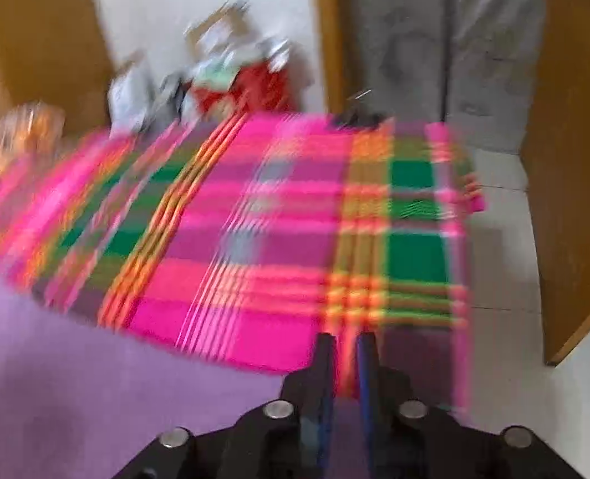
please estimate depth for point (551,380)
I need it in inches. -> About 25.6 inches
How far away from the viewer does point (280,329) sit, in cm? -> About 15.9 centimeters
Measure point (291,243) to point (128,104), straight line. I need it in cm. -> About 139.4 centimeters
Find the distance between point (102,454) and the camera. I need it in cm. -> About 12.2 centimeters
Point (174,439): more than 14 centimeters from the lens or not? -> No
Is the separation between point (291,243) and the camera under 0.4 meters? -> Yes
